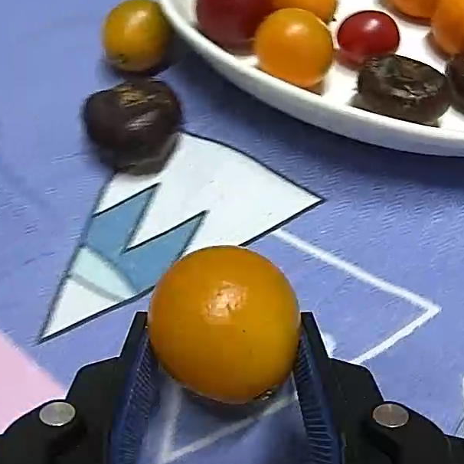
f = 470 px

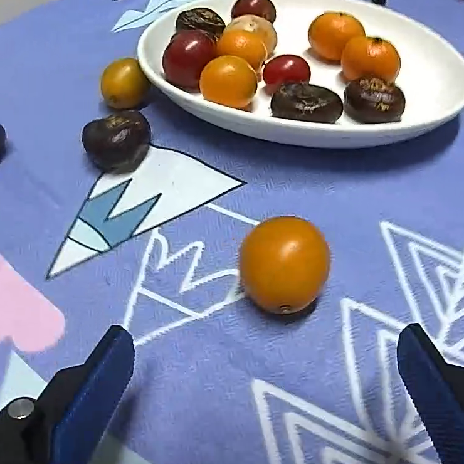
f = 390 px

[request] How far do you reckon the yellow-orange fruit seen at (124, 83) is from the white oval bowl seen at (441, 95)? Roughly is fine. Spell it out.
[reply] twenty-two centimetres
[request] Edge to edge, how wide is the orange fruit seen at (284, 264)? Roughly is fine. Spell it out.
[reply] three centimetres
